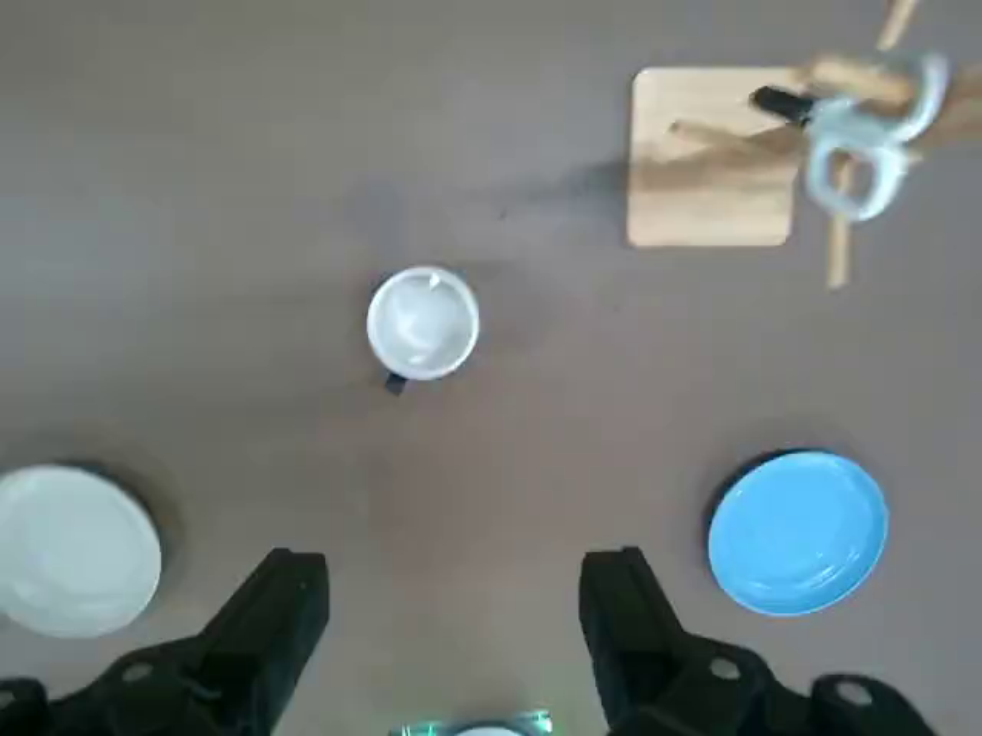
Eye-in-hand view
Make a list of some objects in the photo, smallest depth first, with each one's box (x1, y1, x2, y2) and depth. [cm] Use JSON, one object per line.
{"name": "wooden cutting board", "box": [628, 67, 798, 248], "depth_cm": 56.8}
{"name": "white mug", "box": [367, 267, 480, 394], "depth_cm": 57.4}
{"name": "white plate", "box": [0, 465, 161, 638], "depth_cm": 65.0}
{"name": "blue plate", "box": [709, 451, 888, 616], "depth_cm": 66.6}

